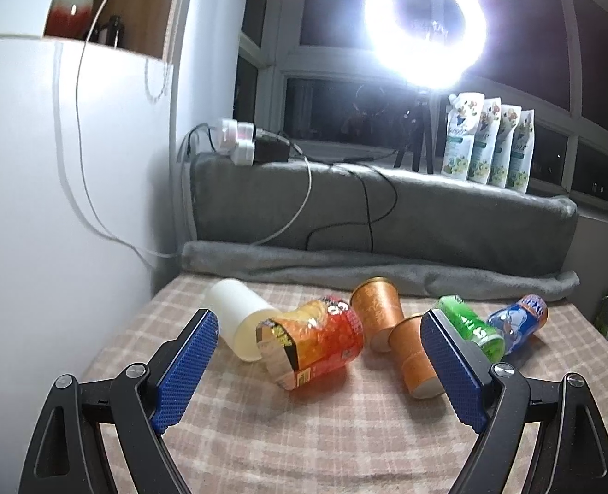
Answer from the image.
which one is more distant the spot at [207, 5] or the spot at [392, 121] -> The spot at [392, 121]
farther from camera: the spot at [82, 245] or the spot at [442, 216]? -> The spot at [442, 216]
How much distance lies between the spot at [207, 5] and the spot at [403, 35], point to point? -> 0.438 meters
